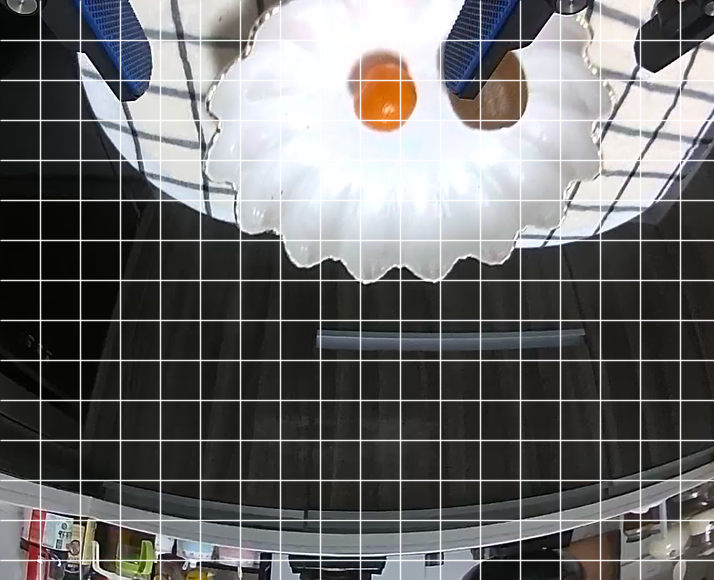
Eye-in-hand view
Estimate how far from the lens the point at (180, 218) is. 966 mm.
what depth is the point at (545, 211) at 350 mm.
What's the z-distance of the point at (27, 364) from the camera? 493 mm.
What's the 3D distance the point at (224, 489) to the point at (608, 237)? 1065 mm.
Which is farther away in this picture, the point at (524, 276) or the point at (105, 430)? The point at (524, 276).
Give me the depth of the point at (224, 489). 692 mm.
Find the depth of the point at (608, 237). 1058 mm.
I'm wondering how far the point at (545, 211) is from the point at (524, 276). 659 mm.
